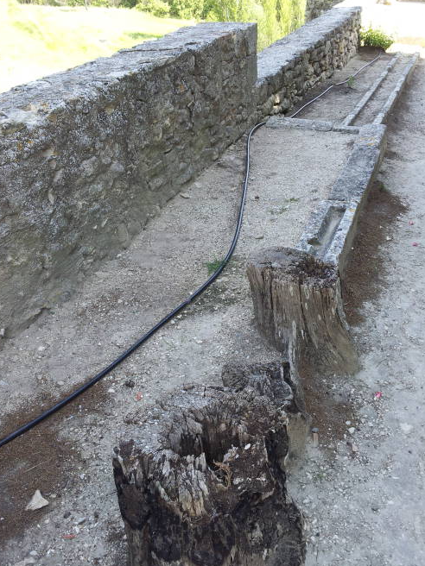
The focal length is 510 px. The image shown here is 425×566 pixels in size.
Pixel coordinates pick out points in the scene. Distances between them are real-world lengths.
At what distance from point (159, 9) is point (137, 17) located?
21.8 ft

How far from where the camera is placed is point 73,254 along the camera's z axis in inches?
151

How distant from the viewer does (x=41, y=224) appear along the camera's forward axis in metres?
3.43

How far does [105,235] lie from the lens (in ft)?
13.6

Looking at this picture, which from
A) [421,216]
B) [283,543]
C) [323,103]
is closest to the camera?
[283,543]

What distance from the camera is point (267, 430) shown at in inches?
80.6

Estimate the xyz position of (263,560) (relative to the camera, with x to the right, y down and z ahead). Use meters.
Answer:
(0.19, 1.06, 1.95)

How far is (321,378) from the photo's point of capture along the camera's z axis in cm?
339

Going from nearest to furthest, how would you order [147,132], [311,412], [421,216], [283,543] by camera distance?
[283,543], [311,412], [147,132], [421,216]

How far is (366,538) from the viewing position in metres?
2.45

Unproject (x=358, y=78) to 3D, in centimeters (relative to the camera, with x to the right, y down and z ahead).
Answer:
(284, -399, 993)

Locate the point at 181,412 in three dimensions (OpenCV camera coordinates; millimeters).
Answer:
(-125, 528, 2078)

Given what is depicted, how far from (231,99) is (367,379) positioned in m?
3.91

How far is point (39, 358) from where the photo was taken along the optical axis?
334cm

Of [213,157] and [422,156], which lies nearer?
[213,157]

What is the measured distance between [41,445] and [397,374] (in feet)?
7.53

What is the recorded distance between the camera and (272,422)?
2079 mm

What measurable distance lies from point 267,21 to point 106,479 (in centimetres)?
2001

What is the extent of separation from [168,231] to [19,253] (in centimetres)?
165

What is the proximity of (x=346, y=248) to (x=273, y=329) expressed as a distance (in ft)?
4.81

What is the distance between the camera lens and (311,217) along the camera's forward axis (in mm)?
4541

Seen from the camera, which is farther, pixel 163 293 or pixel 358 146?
pixel 358 146

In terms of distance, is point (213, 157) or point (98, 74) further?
point (213, 157)
